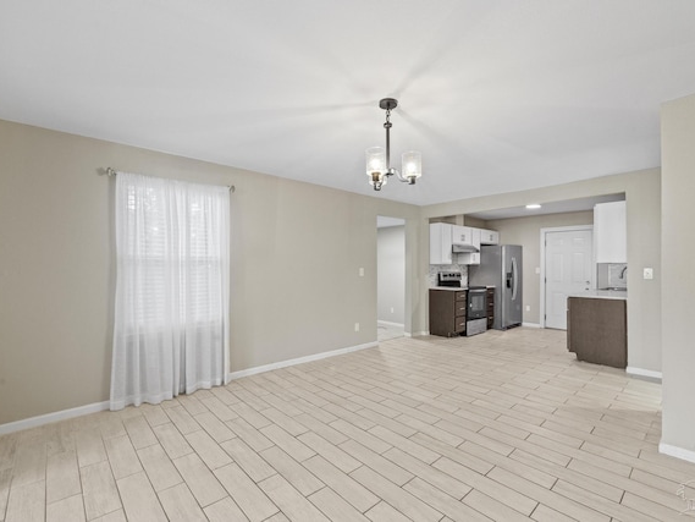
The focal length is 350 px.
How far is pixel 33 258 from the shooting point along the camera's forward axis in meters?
2.86

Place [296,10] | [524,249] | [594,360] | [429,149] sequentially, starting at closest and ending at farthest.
[296,10] < [429,149] < [594,360] < [524,249]

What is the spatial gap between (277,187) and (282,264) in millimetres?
978

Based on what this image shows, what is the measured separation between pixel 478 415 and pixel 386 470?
118 cm

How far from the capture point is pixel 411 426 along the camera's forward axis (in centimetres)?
278

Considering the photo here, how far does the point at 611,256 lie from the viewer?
433 centimetres

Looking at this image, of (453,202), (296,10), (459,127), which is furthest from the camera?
(453,202)

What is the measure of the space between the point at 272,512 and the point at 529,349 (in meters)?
4.73

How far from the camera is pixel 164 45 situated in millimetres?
1837

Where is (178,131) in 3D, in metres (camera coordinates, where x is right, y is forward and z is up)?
(-1.44, 2.99, 1.11)

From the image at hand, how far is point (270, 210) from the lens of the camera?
4.32m

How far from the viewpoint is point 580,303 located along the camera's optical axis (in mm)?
4601

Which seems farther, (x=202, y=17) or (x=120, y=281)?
(x=120, y=281)

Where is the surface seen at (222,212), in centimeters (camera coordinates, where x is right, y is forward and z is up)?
(-136, 381, 54)

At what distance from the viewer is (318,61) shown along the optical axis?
196 cm

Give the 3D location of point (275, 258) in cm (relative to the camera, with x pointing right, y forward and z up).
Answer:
(-90, 437, 3)

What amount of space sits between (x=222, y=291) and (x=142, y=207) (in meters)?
1.13

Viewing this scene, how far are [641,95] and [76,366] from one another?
4.84 metres

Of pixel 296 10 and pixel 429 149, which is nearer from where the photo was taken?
pixel 296 10

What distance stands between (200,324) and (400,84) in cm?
298

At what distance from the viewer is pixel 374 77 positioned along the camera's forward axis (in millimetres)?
2112

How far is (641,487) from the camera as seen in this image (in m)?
1.98

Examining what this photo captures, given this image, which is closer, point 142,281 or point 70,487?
point 70,487
